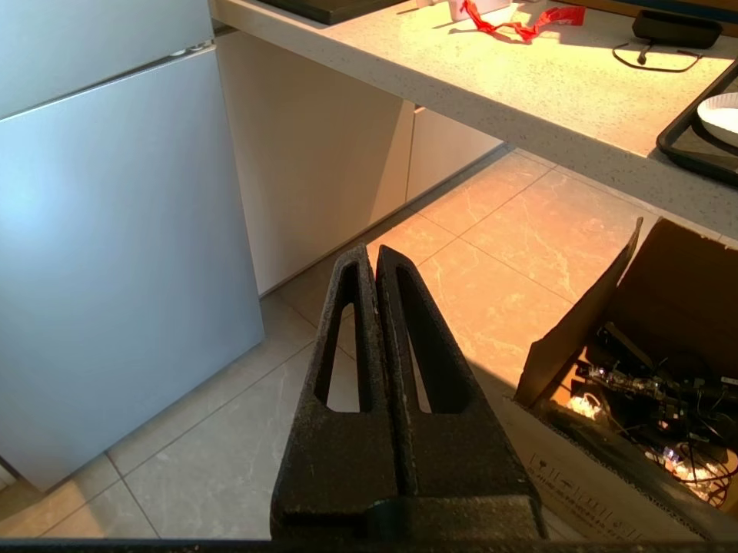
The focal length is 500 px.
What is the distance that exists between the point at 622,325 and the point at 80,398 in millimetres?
1261

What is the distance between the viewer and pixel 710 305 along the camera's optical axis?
1135 mm

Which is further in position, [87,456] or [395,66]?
[87,456]

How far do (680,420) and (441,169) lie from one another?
98.7 cm

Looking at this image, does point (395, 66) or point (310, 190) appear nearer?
point (395, 66)

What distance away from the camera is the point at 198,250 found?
990 mm

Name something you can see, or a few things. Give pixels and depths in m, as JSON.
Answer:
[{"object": "floor", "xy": [491, 254], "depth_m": 1.665}]

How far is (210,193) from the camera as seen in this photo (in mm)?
943

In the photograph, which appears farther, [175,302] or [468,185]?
[468,185]

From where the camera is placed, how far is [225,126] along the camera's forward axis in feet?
2.92

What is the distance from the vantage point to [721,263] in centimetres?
108.0

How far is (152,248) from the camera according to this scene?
2.969ft

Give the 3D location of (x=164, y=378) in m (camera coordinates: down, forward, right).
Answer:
(0.234, 1.112, -0.475)

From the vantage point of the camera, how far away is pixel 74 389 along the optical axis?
3.070 ft

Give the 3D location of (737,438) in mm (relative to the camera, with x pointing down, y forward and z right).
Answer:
(374, 1204, 843)

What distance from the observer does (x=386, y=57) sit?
0.62 meters

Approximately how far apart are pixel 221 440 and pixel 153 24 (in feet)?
2.90

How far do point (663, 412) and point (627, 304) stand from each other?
0.851 ft
